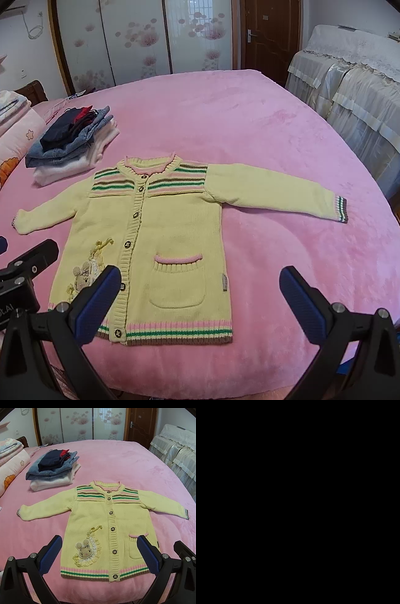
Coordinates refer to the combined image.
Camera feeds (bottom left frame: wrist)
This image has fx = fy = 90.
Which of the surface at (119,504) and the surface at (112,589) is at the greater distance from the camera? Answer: My answer is the surface at (119,504).
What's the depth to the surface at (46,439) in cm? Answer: Roughly 156.2 cm.
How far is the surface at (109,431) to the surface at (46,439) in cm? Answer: Roughly 147.9 cm.
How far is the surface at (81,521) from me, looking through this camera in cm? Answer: It's 30.3 cm away.
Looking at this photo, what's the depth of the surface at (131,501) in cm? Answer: 35.6 cm.
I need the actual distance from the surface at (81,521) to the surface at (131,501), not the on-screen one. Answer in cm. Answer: Approximately 20.4 cm.
